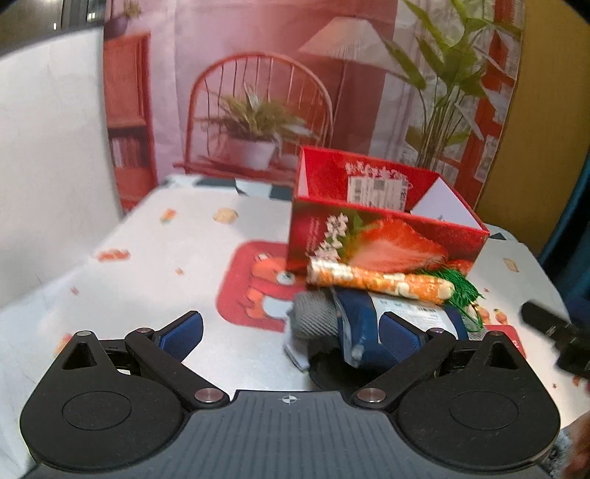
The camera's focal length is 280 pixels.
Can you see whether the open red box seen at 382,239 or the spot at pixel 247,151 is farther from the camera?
The spot at pixel 247,151.

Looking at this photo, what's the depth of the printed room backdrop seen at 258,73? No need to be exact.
23 in.

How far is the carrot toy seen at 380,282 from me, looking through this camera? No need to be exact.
11 in.

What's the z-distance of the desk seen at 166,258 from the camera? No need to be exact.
15 in.

